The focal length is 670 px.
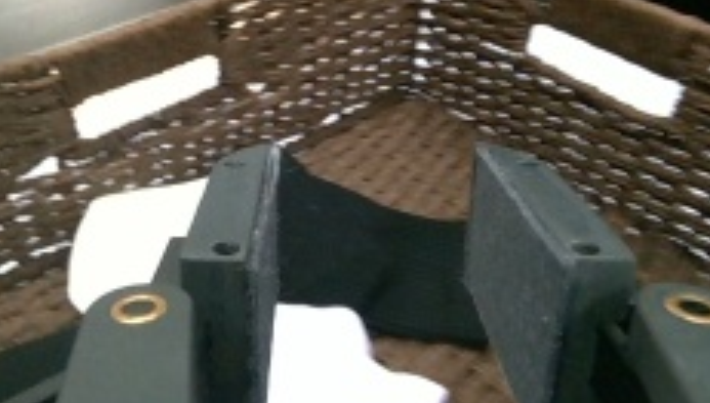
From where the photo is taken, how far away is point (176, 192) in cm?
33.9

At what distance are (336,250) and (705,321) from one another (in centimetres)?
23.7

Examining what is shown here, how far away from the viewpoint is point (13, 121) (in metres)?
0.274

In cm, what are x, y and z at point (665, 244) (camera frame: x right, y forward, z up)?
(15.7, 35.3, -2.1)

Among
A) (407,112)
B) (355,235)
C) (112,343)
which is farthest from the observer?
(407,112)

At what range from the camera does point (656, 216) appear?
35.4 cm

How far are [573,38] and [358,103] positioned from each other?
5.20 inches

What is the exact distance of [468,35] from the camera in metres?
0.394

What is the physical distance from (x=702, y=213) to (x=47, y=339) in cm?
30.7

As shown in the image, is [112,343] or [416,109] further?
[416,109]

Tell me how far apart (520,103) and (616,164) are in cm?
6.2

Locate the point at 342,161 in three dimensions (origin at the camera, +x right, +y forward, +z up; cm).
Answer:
(-0.8, 39.6, 2.4)

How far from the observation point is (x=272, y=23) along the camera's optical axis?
0.342m

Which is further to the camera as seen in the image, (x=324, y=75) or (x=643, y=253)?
(x=324, y=75)

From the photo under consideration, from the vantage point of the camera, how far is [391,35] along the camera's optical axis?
407mm

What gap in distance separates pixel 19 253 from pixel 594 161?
297 millimetres

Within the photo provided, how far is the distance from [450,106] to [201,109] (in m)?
0.168

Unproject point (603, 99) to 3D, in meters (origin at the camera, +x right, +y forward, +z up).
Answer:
(0.126, 0.346, 0.052)

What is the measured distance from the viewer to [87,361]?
6.0cm

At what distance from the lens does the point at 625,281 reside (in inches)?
2.98

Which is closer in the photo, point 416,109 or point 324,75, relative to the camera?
point 324,75

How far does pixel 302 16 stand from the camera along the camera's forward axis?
353 millimetres

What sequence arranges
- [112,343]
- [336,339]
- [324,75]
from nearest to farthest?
[112,343]
[336,339]
[324,75]
